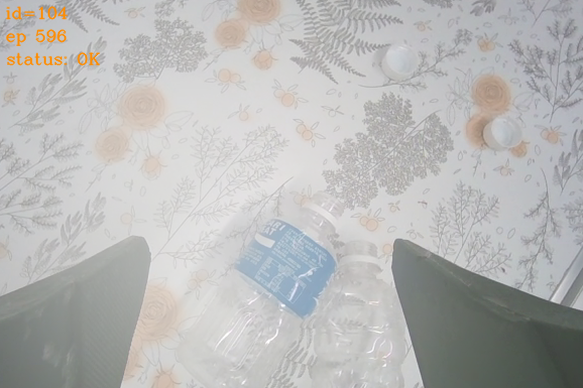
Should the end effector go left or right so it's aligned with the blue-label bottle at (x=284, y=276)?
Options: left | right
right
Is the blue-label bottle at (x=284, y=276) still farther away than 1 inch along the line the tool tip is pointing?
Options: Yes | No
Yes
